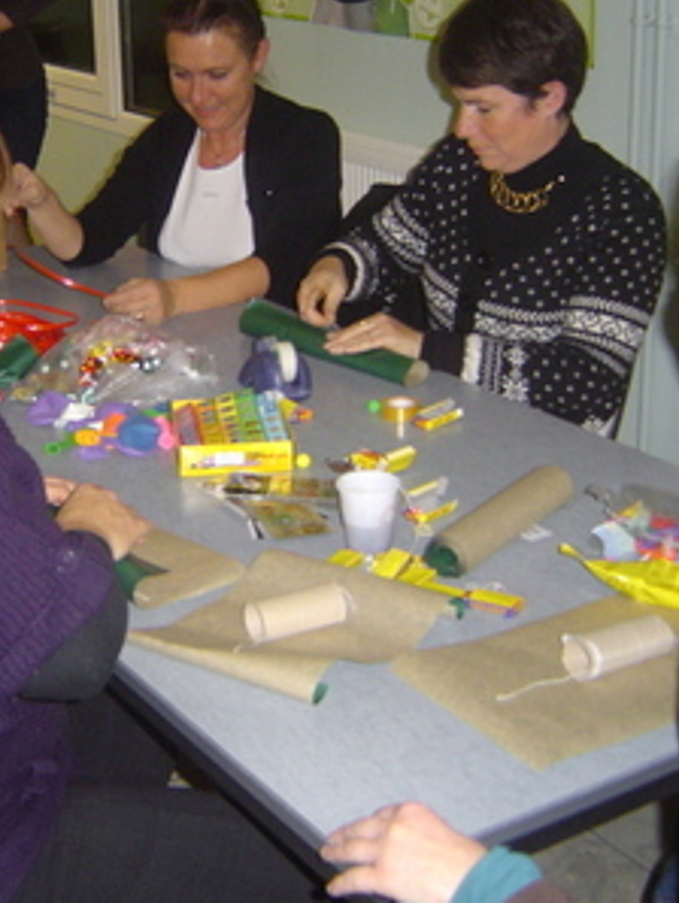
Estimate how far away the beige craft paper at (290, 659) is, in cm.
139.6
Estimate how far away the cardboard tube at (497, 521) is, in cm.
157.2
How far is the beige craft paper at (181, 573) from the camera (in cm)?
152.7
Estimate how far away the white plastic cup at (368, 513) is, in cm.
155.1
